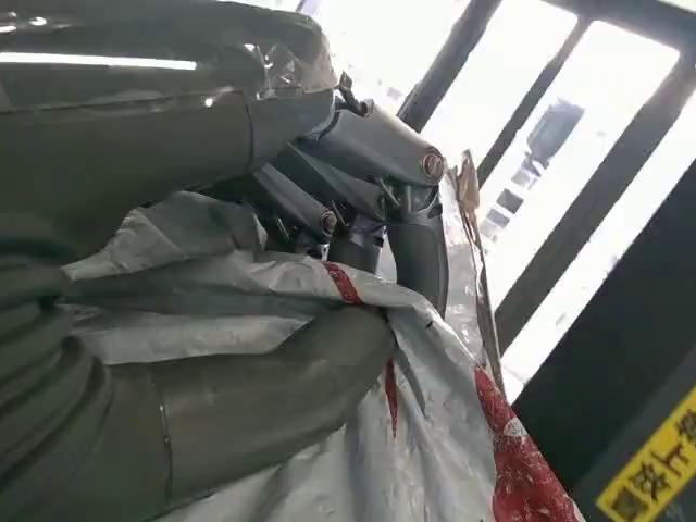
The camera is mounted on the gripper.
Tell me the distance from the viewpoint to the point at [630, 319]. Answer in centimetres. 22.0 centimetres or so.
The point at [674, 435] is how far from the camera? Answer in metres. Roughly 0.204 metres.
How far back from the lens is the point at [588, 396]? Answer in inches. 8.9 inches from the camera.
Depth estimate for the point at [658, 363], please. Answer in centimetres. 21.1 centimetres from the camera.
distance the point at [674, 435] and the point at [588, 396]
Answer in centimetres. Roughly 4.1 centimetres.
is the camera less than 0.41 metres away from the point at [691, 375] Yes
